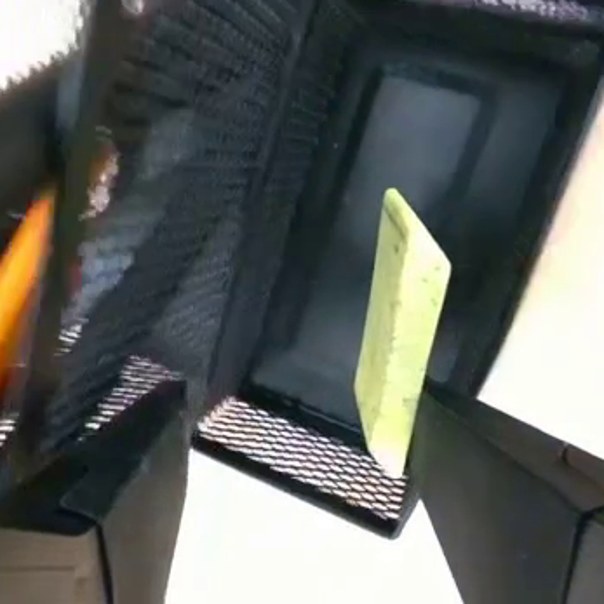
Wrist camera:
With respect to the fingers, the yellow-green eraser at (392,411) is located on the right.
